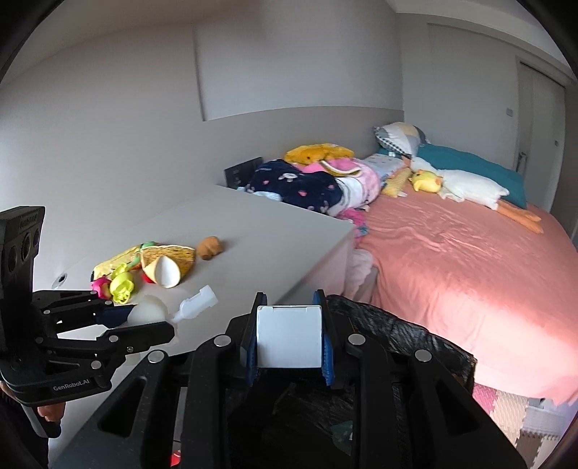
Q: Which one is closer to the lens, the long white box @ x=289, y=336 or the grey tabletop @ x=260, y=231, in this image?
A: the long white box
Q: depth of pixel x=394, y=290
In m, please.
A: 0.739m
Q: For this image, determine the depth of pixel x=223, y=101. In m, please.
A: 0.585m
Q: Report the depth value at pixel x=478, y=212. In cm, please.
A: 94.6cm
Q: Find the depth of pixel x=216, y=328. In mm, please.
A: 251mm
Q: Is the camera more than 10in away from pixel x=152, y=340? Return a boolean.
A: false
